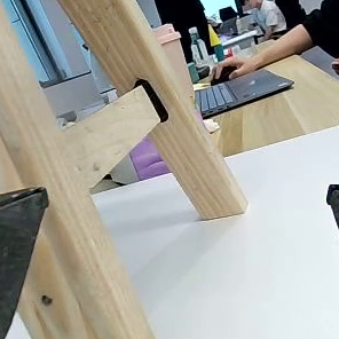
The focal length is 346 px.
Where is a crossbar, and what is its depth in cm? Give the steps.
Pixel: (101, 133)
Endpoints: (99, 111), (124, 157)
Size in the image = √((124 − 99)² + (157 − 111)²) = 52 px
True size ≈ 2.8 cm
Distance from the camera = focal length × true size / size in the image = 346 × 2.8 / 52 = 18.6 cm
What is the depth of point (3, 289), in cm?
7.7
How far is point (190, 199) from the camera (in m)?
0.29
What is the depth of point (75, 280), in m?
0.12
